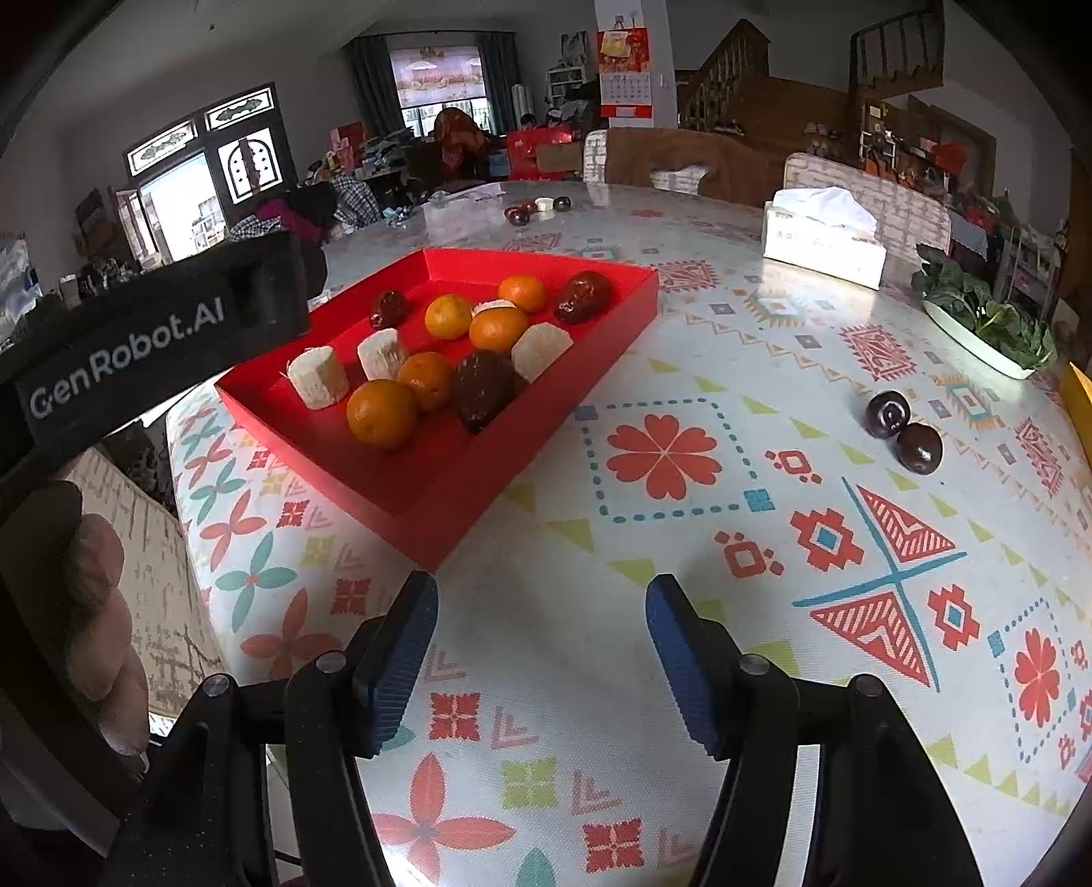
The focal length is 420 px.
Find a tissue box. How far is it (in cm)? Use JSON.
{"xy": [794, 238], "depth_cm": 32.5}
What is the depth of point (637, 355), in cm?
24.7
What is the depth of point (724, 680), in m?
0.068
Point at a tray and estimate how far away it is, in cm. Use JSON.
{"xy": [452, 482], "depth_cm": 15.1}
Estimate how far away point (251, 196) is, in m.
3.139
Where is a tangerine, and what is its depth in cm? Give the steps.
Location: (381, 411)
Opposite edges: (372, 445), (393, 380)
Size in pixels = sqrt((393 - 372)^2 + (445 - 380)^2) = 68 px
Actual size ≈ 3.3 cm
Depth = focal length * actual size / size in pixels = 420 * 3.3 / 68 = 20.4 cm
